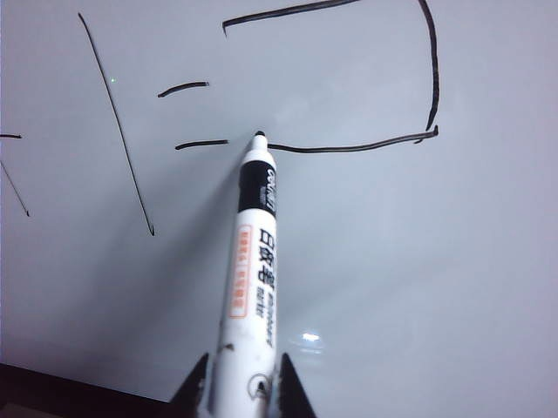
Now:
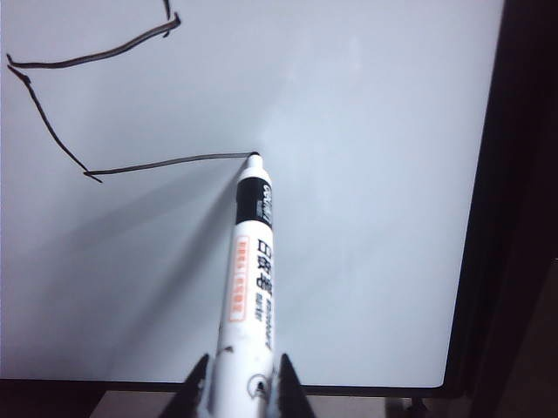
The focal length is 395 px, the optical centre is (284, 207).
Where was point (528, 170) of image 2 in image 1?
out of view
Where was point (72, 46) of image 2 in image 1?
[322, 137]
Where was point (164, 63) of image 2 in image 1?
[403, 162]
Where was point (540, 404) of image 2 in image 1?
out of view
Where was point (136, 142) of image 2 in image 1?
[342, 219]
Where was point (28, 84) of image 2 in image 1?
hidden
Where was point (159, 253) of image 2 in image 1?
[315, 313]
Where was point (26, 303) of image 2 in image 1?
[165, 330]
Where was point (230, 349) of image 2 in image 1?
on the gripper
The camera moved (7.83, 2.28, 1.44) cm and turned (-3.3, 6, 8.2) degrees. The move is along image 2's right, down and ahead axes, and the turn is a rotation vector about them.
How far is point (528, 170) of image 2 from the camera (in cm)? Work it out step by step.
Match in image 1: out of view, so can't triangulate
Depth ≈ 16.5 cm
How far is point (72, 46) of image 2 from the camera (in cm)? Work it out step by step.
Match in image 1: (322, 137)
Lens distortion: small
Without the rotation = (322, 137) rotated by (3.3, -6, -8.2) degrees = (269, 112)
Shift in x = 269 - 72 = 197 px
Pixels from centre = 269 - 284 = -15 px
Depth = (focal length * move right - pixels from centre * move ahead) / shift = (395 * 7.83 - (-15) * 1.44) / 197 = (3092.85 - (-21.6)) / 197 = 3114.45 / 197 = 15.8 cm
